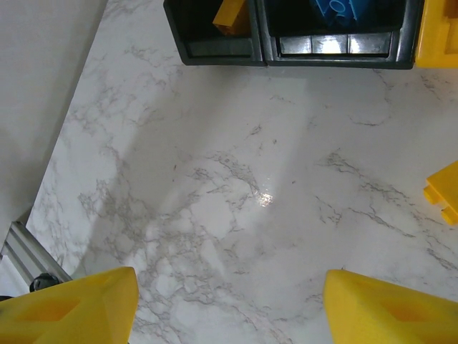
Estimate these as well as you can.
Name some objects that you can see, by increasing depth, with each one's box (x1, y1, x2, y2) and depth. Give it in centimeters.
- yellow toy brick: [424, 161, 458, 225], 16.4 cm
- yellow toy brick: [415, 0, 458, 67], 17.4 cm
- black plastic bin: [257, 0, 424, 69], 23.4 cm
- yellow toy brick: [213, 0, 250, 35], 29.7 cm
- black plastic bin: [164, 0, 265, 66], 30.9 cm

